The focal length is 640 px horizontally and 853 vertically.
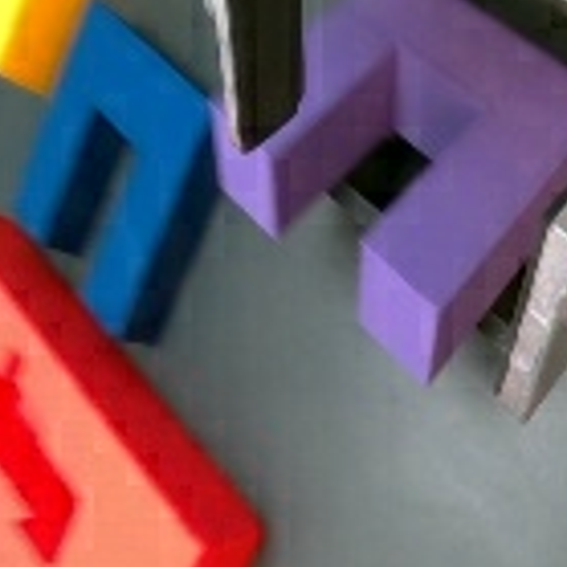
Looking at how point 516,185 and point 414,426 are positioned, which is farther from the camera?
point 414,426

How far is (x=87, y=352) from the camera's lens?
0.336m

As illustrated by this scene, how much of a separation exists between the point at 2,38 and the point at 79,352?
5.93 inches

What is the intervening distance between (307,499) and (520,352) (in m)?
0.190

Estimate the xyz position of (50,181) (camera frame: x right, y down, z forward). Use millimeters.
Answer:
(-125, -41, 362)

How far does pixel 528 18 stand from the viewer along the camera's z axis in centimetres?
23.5

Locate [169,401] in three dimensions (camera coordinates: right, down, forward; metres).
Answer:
(-0.060, 0.048, 0.345)

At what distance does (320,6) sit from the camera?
1.060ft

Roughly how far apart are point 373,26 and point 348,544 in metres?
0.167

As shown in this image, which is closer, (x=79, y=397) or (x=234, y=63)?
(x=234, y=63)

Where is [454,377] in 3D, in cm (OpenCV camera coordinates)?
(7.4, 3.0, 26.9)

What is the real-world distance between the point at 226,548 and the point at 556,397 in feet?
0.487

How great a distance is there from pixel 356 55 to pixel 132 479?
0.164 meters

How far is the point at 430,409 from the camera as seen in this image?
273 mm

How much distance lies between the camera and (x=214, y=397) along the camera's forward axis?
331 mm

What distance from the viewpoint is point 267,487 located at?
310 mm

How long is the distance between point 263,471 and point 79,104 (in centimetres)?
17.7

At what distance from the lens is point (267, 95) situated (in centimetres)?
17.3

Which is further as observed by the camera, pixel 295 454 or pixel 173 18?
pixel 173 18

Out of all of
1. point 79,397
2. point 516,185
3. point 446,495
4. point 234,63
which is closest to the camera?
point 234,63

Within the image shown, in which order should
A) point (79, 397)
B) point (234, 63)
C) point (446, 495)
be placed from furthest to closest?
1. point (79, 397)
2. point (446, 495)
3. point (234, 63)

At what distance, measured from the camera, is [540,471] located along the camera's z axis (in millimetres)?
247

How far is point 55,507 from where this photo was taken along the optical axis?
341mm
